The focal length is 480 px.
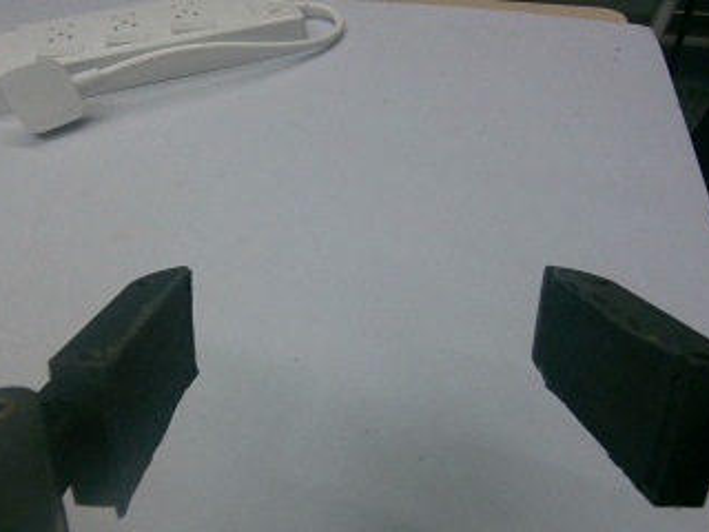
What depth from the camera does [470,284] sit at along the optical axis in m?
0.20

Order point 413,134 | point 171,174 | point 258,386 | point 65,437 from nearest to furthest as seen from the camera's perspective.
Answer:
point 65,437, point 258,386, point 171,174, point 413,134

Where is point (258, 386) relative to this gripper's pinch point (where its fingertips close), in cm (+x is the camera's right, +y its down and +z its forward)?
(-3.4, 3.5, 5.2)

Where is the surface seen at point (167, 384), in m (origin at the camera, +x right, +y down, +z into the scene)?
(-0.033, 0.021, 0.082)

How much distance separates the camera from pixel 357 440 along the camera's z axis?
0.15m

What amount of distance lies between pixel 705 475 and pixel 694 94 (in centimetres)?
193.2

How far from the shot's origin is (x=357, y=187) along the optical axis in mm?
240

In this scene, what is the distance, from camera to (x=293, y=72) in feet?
1.07

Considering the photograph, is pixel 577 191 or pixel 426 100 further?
pixel 426 100

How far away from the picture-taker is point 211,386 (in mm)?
164

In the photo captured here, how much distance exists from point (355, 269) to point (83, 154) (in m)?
0.18

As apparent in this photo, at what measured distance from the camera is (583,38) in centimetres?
35.7

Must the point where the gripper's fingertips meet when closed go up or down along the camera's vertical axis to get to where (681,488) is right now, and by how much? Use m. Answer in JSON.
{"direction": "down", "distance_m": 0.025}

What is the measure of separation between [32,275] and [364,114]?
195 mm

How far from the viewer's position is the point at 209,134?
0.28 metres

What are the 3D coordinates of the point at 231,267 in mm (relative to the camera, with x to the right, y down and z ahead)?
(-52, 0, 202)

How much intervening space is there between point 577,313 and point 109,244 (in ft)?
0.64

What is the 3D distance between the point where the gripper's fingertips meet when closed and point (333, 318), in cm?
7.4

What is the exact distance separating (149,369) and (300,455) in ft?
0.29

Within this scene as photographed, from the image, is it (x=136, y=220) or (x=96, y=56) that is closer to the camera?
(x=136, y=220)

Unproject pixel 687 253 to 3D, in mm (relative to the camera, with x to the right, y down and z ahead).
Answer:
(139, -5, 211)

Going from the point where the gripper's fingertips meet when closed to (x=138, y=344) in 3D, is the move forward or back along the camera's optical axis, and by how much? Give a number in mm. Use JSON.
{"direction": "back", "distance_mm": 42}

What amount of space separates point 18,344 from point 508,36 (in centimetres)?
36.4

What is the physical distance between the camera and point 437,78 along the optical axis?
31.7 centimetres

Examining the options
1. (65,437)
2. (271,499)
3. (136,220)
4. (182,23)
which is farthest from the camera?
(182,23)

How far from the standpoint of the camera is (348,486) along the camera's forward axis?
0.472ft

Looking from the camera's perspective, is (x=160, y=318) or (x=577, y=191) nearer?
(x=160, y=318)
